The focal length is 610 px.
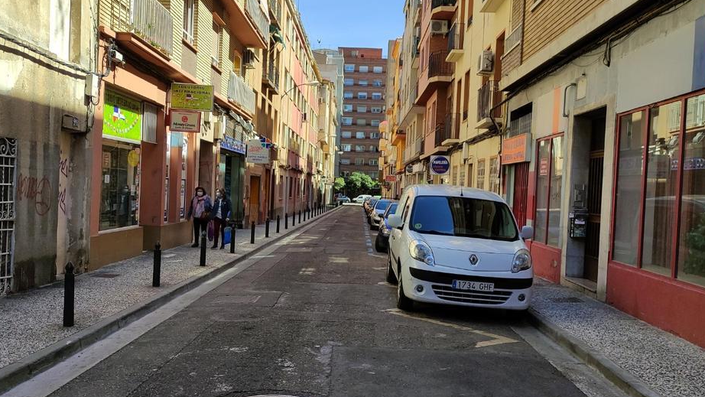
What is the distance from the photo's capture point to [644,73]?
8.88 meters

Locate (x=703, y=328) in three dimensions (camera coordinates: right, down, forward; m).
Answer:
(3.95, 1.46, 6.98)

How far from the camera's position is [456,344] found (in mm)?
7002

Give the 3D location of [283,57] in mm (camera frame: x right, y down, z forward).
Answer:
(-3990, -8091, 35274)

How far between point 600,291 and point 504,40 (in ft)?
34.1

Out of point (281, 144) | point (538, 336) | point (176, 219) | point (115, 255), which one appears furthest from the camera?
point (281, 144)

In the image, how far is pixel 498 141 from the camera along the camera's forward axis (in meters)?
17.8

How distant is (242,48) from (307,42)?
25.0 meters

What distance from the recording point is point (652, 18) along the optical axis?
338 inches

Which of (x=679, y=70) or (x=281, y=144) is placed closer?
(x=679, y=70)

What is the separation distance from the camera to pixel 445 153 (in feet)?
91.2

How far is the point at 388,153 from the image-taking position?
251ft

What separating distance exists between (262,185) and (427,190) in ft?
69.5

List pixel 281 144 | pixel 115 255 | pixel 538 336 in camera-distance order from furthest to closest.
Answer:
pixel 281 144, pixel 115 255, pixel 538 336

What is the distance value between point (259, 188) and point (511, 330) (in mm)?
23333

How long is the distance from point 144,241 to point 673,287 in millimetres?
11647

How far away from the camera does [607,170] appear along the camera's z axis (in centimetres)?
1018

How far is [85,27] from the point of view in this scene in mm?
10690

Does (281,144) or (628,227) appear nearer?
(628,227)

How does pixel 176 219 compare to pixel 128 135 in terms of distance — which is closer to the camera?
pixel 128 135

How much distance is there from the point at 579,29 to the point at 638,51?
77.5 inches

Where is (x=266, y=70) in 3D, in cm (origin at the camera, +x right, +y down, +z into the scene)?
(-412, -610, 2928)

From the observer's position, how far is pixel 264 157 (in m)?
22.3
